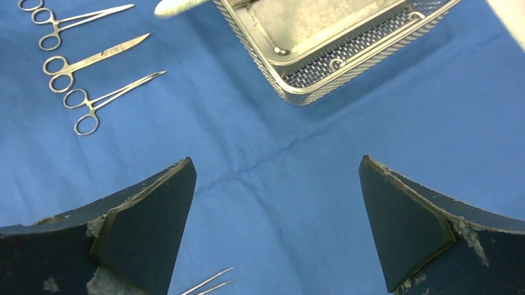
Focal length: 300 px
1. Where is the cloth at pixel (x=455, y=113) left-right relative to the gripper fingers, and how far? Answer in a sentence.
Measured sideways from the fingers, the position of the cloth is 0.220 meters right.
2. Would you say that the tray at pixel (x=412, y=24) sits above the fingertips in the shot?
Yes.
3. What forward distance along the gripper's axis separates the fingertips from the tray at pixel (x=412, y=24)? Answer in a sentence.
Looking down the gripper's axis, the fingertips are behind the tray at pixel (x=412, y=24) by 0.213 meters.
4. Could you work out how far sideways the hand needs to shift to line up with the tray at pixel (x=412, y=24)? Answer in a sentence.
Lining my fingers up with the tray at pixel (x=412, y=24) takes a sideways move of 0.147 meters right.
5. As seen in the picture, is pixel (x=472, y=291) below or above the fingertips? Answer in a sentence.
In the picture, pixel (x=472, y=291) is below the fingertips.
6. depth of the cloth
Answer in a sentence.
The z-distance from the camera to the cloth is 0.366 meters.
